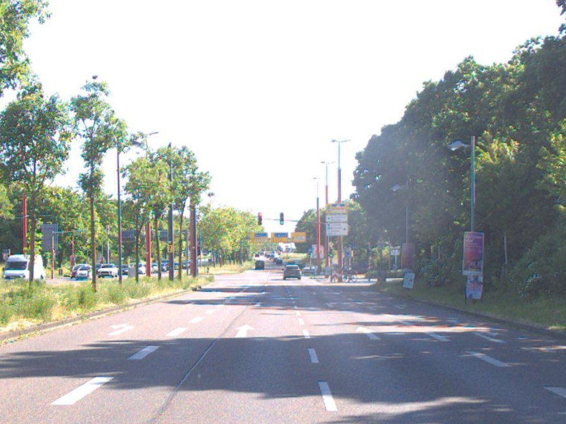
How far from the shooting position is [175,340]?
21.2 metres

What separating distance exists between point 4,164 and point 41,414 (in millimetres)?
18413

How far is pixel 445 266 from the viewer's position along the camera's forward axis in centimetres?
6514

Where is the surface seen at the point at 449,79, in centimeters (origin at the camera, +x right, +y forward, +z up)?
(852, 5583, 646)

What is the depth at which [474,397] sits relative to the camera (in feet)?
41.5

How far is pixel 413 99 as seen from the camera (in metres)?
58.2

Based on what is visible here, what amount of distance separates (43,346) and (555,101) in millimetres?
15439

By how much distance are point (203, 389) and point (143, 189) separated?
35424 millimetres

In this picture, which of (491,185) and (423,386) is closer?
(423,386)

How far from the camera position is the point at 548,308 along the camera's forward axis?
1268 inches

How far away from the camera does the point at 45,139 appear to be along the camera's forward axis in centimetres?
2802

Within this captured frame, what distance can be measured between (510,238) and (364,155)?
1117 inches

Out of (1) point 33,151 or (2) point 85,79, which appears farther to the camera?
(2) point 85,79

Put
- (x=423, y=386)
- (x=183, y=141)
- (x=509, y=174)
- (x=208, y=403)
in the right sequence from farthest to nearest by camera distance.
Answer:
(x=183, y=141)
(x=509, y=174)
(x=423, y=386)
(x=208, y=403)

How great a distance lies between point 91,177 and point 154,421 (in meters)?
28.1

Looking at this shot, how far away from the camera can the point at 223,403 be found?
11.6 meters

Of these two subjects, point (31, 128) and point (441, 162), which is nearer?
point (31, 128)

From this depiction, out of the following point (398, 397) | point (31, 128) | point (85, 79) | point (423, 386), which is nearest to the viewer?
point (398, 397)

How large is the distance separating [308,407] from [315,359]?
18.5ft

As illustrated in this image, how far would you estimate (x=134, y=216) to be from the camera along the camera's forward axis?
48409 mm

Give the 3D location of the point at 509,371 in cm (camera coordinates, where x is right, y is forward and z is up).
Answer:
(336, 1597, -226)

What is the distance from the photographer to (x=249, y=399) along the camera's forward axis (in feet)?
39.8

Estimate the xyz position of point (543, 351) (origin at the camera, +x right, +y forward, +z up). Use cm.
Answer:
(482, 2000, -247)
